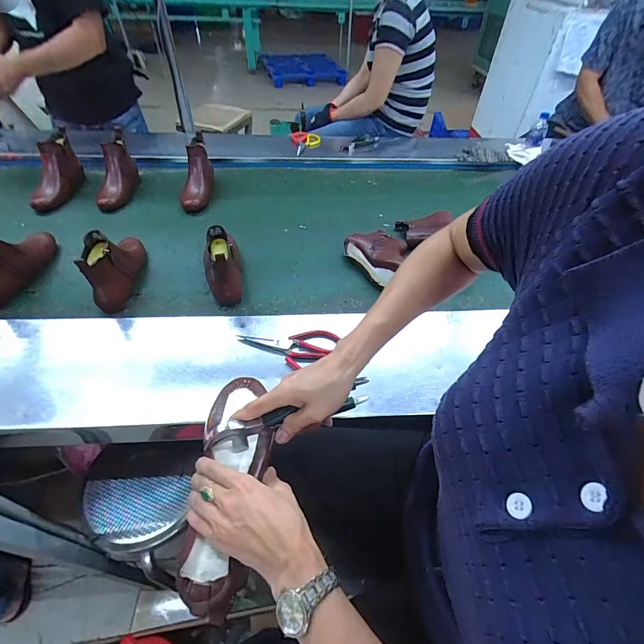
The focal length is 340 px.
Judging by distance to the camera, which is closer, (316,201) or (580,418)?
(580,418)

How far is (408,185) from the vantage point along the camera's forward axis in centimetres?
114.8

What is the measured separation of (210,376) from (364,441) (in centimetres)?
29.1

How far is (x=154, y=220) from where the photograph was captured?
0.920m

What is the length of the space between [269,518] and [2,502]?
0.461m

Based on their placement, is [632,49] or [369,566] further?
[632,49]

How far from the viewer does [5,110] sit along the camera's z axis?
4.352 feet

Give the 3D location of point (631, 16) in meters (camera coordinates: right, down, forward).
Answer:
(1.016, -1.004, 1.086)

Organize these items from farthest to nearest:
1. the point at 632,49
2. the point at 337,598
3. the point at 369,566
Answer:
1. the point at 632,49
2. the point at 369,566
3. the point at 337,598

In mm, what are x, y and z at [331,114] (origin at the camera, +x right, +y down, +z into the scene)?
(38, -799, 1294)

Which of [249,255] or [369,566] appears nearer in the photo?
[369,566]

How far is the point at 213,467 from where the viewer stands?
0.354 metres

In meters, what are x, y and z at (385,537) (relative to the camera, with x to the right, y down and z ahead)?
(0.098, 0.333, 0.526)

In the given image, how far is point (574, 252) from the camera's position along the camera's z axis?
0.188 m

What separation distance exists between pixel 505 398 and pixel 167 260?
0.854m

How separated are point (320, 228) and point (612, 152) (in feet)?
2.667

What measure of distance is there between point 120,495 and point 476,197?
1.231 m

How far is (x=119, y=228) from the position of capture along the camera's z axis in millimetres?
896

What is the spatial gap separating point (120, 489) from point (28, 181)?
943 mm

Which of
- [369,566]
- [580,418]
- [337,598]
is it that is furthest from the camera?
[369,566]

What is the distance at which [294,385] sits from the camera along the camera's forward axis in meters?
0.370

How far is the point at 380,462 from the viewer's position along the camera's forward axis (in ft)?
1.758

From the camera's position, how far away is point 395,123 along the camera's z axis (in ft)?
4.405
